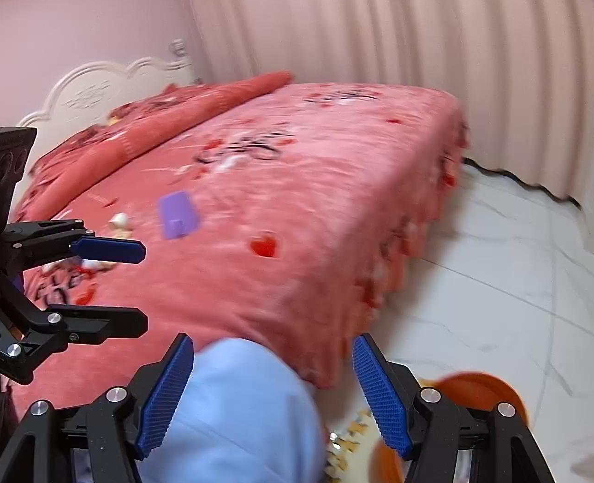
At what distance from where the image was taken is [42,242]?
14.0cm

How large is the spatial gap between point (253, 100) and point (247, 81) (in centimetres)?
13.1

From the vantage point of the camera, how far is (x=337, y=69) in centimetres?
162.6

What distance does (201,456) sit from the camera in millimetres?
157

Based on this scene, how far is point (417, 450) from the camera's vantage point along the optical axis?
0.06 m

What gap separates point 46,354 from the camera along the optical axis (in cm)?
8.2

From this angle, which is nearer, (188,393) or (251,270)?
(188,393)

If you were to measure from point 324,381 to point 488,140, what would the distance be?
5.214 ft

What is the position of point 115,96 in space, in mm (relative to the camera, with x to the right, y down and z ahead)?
(-1392, -1199, 1711)

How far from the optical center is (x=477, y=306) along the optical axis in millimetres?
805

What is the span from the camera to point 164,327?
30.5 cm

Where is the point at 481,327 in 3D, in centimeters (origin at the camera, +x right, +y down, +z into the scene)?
(59.8, 25.7, 74.4)

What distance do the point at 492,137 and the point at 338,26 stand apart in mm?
1125

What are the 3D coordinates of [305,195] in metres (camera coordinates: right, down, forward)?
(0.015, -0.077, 0.474)

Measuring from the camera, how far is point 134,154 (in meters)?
1.00

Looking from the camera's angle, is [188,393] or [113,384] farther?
[113,384]

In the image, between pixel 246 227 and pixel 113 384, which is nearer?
pixel 113 384

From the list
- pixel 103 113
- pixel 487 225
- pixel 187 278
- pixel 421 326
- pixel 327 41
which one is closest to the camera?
pixel 187 278

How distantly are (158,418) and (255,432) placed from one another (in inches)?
6.43

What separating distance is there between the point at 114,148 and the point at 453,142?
1346 mm

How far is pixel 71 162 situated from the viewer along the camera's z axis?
3.377ft

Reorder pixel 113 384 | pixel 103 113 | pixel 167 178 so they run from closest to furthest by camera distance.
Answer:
pixel 113 384, pixel 167 178, pixel 103 113

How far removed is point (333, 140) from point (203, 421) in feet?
2.05
